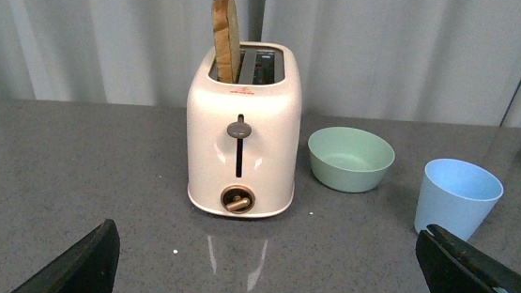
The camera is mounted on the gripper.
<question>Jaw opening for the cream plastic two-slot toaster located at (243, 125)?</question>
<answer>0.120 m</answer>
